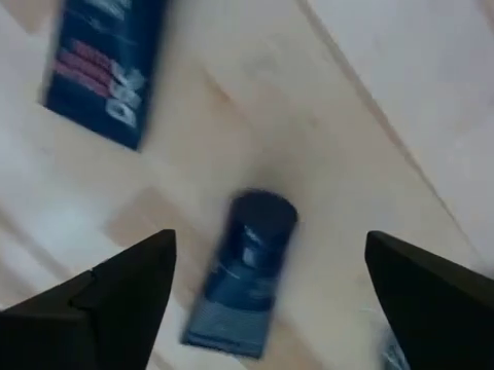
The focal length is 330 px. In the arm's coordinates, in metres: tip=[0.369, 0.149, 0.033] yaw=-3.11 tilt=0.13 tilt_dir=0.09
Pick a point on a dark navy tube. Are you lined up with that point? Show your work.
Dark navy tube: at (245, 269)
Going straight down, the gripper lands at: (274, 210)
Offset right in the image ≈ -0.011 m
Offset up in the image ≈ -0.023 m
Image right, in the arm's axes = (cos(yaw), sin(yaw)) = (cos(-3.11), sin(-3.11)) = (-1.000, -0.032)
Image up, in the arm's axes = (-sin(yaw), cos(yaw)) = (0.032, -1.000)
Move = offset right * image right + offset up * image up = -0.011 * (-1.000, -0.032) + (-0.023) * (0.032, -1.000) = (0.010, 0.023) m
Goal = tip + move = (0.369, 0.149) + (0.010, 0.023) = (0.379, 0.172) m
Distance to move = sqrt(0.010^2 + 0.023^2) = 0.025 m
Lined up (within 0.02 m)? 0.025 >= 0.02, so no
